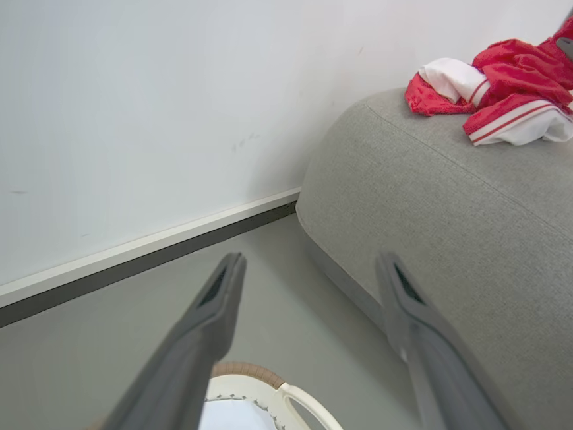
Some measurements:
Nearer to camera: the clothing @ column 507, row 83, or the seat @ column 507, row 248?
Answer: The seat
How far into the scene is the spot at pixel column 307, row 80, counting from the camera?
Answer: 21.0 in
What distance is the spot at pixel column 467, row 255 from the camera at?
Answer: 13.6 in
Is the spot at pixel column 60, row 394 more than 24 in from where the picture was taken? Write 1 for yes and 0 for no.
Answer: 0
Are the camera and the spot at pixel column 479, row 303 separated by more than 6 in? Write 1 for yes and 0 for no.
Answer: 1
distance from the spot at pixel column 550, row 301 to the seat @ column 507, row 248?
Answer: 2.6 in
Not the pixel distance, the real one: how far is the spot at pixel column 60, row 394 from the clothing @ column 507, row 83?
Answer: 25.9 in
